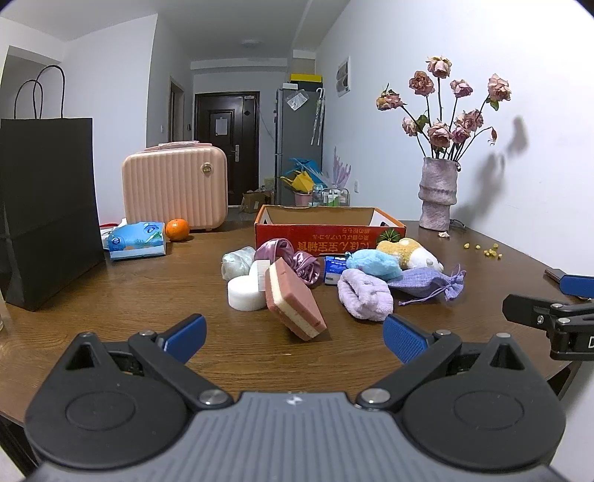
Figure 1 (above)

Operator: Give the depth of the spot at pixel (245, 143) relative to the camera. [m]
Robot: approximately 4.75 meters
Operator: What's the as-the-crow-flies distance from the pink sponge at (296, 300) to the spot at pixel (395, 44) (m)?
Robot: approximately 1.73 meters
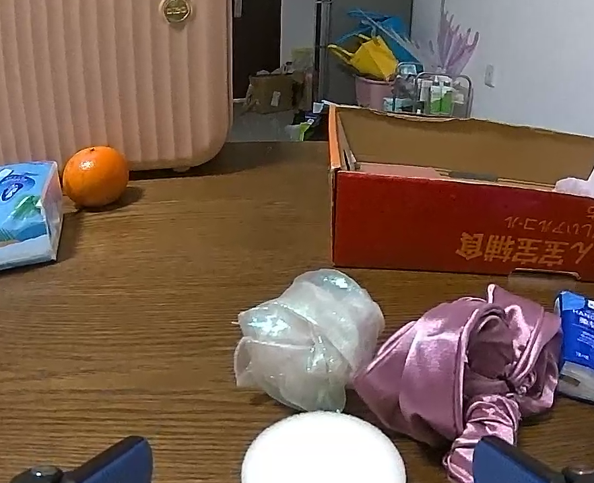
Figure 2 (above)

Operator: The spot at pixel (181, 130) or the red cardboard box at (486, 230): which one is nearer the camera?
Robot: the red cardboard box at (486, 230)
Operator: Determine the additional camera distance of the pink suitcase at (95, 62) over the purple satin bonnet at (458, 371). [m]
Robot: approximately 0.28 meters
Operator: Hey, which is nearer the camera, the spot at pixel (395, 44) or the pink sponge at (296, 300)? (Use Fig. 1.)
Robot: the pink sponge at (296, 300)
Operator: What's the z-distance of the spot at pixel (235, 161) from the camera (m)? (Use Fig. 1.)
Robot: approximately 4.83 meters
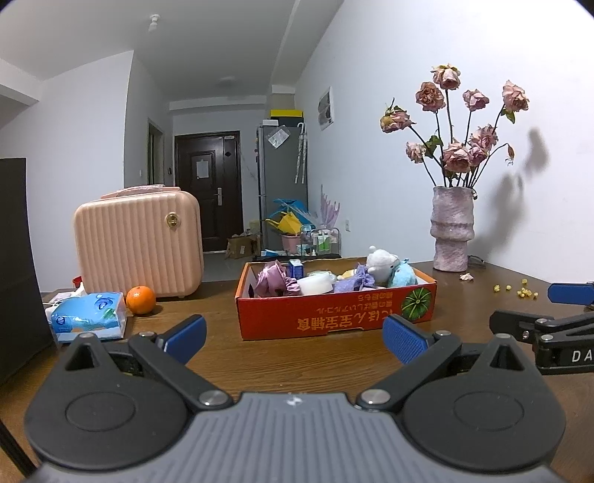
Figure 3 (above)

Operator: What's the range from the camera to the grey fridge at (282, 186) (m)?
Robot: approximately 3.17 meters
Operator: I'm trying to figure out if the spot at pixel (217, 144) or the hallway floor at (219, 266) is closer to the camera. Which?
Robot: the hallway floor at (219, 266)
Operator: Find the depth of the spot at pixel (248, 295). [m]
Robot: approximately 0.48 meters
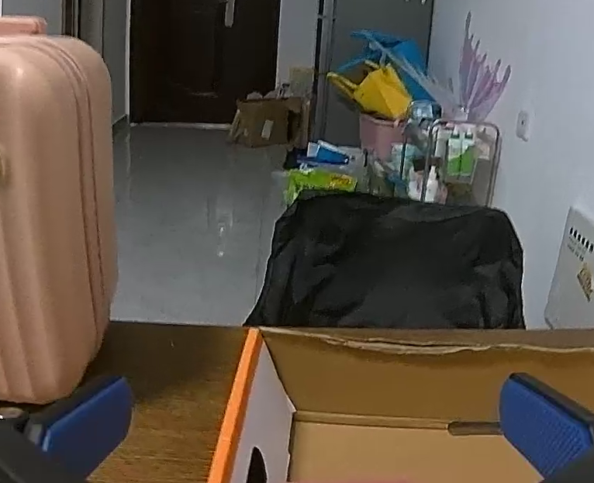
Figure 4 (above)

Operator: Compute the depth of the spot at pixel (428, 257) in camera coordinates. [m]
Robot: approximately 1.14 meters
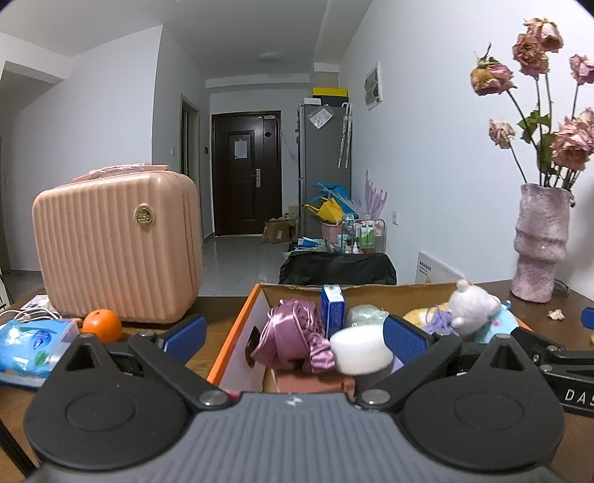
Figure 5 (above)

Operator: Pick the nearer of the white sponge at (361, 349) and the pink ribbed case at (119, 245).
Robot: the white sponge
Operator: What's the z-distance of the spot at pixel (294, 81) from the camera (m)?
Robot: approximately 3.92 meters
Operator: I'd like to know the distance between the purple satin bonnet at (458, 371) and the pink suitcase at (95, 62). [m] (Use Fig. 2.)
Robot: approximately 0.45 meters
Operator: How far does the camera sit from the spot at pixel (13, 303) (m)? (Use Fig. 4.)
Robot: approximately 0.32 meters
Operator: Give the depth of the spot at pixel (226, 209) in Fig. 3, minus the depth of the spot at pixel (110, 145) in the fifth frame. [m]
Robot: 2.62 meters
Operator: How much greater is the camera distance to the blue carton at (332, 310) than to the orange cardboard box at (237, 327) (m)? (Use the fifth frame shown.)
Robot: approximately 0.05 meters
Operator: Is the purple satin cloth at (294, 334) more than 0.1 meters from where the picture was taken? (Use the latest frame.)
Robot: yes
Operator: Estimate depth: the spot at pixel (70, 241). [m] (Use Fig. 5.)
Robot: approximately 0.34 meters
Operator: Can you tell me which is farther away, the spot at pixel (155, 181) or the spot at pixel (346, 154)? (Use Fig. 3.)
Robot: the spot at pixel (155, 181)
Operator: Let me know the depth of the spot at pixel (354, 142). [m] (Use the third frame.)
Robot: approximately 1.83 meters
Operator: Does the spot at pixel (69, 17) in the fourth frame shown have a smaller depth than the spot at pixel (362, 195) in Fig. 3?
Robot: no
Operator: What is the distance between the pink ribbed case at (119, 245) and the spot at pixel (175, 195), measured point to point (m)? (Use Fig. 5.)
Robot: approximately 0.11 meters
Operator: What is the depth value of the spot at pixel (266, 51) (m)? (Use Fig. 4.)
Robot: approximately 4.48 meters
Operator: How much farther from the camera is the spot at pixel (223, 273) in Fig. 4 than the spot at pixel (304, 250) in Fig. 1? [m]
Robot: 1.73 meters
